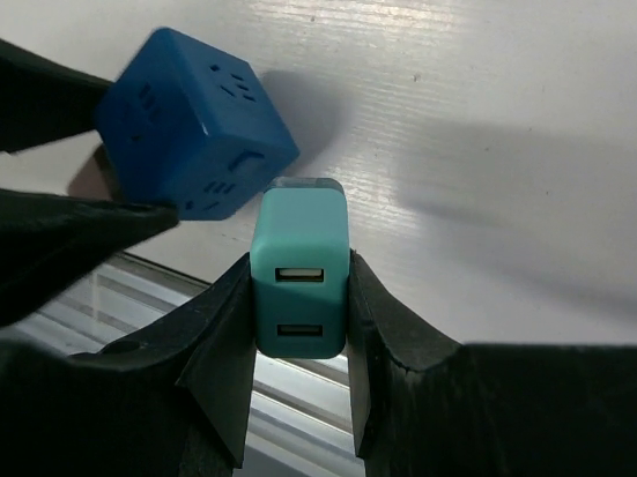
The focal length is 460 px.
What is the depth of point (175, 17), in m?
0.258
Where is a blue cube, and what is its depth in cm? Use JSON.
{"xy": [195, 135], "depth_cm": 17.1}
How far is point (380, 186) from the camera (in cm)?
22.5
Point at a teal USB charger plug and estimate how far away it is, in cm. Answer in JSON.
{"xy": [301, 251], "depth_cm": 11.5}
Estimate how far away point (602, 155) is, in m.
0.182
